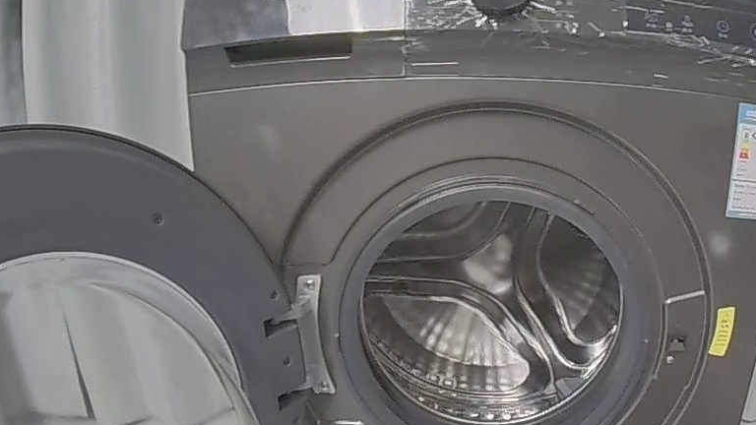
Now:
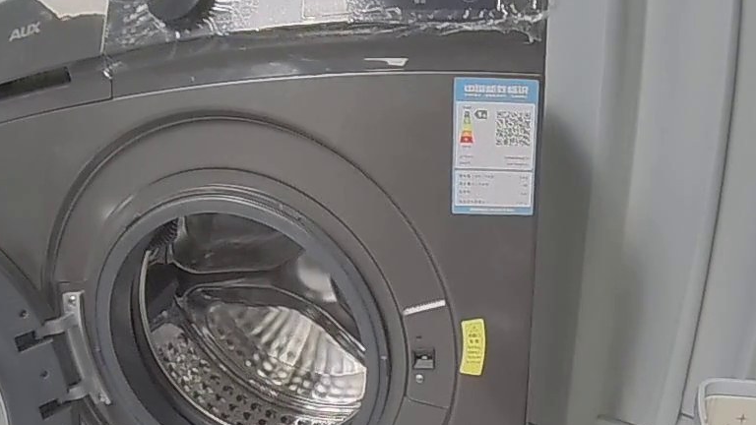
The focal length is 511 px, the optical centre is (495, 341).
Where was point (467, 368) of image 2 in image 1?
[714, 350]
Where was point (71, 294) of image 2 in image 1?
[308, 278]
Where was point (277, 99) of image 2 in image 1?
[587, 101]
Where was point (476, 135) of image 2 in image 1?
[751, 152]
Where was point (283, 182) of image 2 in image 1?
[575, 178]
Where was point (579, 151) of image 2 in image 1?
hidden
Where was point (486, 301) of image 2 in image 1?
[737, 293]
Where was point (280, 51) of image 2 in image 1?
[595, 58]
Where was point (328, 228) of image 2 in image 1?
[608, 221]
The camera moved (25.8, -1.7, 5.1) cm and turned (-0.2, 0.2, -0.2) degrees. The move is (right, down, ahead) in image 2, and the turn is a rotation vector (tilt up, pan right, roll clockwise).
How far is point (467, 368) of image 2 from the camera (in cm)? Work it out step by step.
Same point in image 1: (714, 350)
Lens distortion: too large to triangulate
Estimated depth: about 47.2 cm
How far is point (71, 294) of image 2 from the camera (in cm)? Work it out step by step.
Same point in image 1: (308, 278)
Lens distortion: too large to triangulate
Estimated depth: about 44.3 cm
